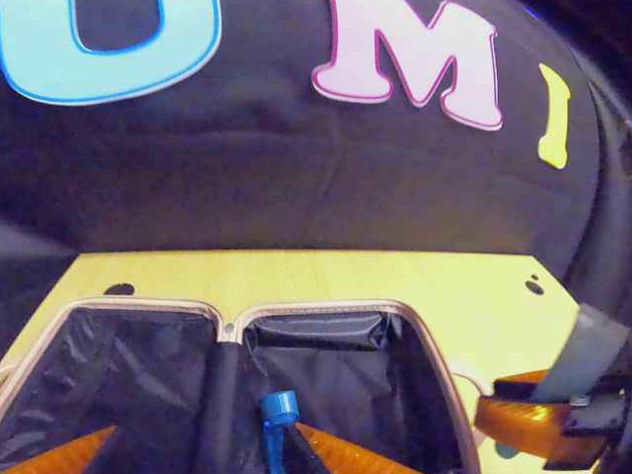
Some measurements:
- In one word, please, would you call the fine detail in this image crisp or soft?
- Soft
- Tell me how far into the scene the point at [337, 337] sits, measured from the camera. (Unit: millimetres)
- 378mm.
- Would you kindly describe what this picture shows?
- A gripper with orange fingers is above what looks like an open, black-lined suitcase holding a blue object, on a pale wooden surface with large colourful letters on a dark cloth behind it.
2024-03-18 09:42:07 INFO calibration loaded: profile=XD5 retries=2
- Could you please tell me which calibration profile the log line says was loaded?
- The log line says profile XD5 was loaded.
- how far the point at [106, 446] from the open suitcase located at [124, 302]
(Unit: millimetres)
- 302mm.
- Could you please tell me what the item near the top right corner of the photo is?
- It is a yellow cut-out letter I on a dark cloth.
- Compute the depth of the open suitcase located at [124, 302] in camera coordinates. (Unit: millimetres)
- 335mm.
